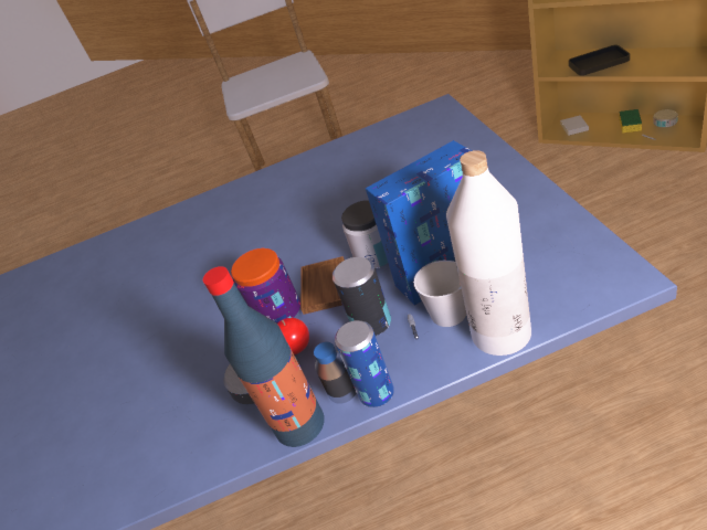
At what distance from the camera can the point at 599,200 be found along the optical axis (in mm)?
2159

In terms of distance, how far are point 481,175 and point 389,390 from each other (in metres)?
0.33

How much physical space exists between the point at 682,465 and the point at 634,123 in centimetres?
143.7

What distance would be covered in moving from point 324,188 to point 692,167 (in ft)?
5.04

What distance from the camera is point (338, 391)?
86.2 centimetres

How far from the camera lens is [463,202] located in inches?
28.46

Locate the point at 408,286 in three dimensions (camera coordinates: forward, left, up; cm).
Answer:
(96.5, -8.8, -3.5)

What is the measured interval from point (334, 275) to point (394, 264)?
0.375ft

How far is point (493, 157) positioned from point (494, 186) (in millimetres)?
558

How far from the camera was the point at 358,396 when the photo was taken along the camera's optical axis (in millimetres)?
867

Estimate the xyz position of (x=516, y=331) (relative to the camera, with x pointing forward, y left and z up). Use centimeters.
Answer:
(84.1, -22.8, -9.4)

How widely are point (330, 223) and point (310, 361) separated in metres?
0.36

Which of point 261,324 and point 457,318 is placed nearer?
point 261,324

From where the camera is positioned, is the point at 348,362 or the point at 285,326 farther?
the point at 285,326

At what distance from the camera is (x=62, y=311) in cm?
124.3

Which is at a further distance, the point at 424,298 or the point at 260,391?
the point at 424,298

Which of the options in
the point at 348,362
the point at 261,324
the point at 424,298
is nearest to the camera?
the point at 261,324

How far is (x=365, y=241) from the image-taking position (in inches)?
40.70

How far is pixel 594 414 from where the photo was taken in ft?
5.10

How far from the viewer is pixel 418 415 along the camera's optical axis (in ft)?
5.56

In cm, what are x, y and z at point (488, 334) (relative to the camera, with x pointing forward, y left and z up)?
(84.5, -19.0, -9.7)

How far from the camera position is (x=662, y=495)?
1366mm

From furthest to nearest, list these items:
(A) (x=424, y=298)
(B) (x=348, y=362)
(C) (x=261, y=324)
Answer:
(A) (x=424, y=298) > (B) (x=348, y=362) > (C) (x=261, y=324)
